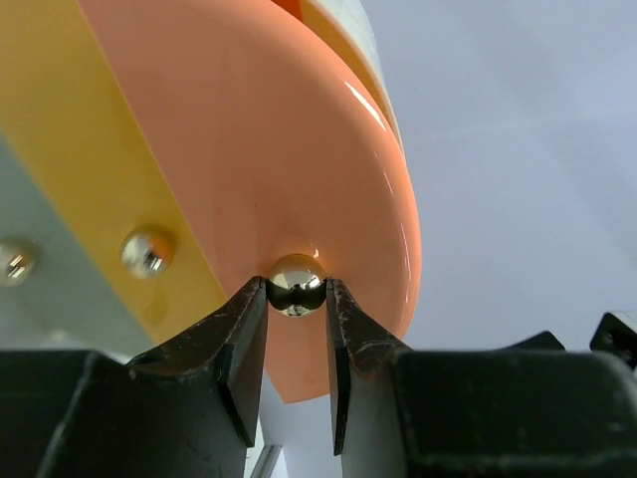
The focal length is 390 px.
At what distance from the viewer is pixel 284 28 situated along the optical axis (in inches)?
4.33

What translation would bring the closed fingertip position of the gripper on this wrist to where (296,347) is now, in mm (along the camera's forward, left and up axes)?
(25, 1, -30)

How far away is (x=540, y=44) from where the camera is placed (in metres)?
0.517

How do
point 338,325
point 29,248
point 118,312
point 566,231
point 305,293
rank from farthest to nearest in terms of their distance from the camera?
1. point 566,231
2. point 118,312
3. point 29,248
4. point 305,293
5. point 338,325

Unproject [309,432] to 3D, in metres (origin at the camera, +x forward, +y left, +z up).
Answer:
(0.696, 0.003, -0.340)

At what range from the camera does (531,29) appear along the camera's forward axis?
1.690ft

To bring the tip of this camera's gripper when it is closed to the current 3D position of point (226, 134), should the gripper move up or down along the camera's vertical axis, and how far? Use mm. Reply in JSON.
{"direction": "up", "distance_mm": 52}

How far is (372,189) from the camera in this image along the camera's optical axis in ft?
0.427

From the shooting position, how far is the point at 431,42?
53.9 cm

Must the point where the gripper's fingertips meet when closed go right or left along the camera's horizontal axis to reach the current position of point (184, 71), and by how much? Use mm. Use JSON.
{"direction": "left", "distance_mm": 33}

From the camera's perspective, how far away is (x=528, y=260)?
0.574m

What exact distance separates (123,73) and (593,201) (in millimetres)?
621

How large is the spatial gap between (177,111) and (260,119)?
2.7 centimetres

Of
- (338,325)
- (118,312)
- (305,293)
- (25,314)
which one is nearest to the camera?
(338,325)

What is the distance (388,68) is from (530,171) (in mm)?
250

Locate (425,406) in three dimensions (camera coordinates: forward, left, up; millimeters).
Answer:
(32, -9, -13)

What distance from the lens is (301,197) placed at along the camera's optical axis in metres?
0.135

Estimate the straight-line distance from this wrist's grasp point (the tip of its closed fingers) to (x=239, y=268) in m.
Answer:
0.025

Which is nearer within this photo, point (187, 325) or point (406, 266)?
point (406, 266)

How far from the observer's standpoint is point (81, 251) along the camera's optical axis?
0.195 m

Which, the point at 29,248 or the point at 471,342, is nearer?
the point at 29,248

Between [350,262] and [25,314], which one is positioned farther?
[25,314]

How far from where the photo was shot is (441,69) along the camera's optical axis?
1.783 feet

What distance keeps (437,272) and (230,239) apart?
50.8 cm

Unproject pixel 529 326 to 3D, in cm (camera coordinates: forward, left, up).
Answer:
(59.2, -33.3, -12.7)

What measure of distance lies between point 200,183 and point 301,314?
0.195 ft

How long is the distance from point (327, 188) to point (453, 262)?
0.510 metres
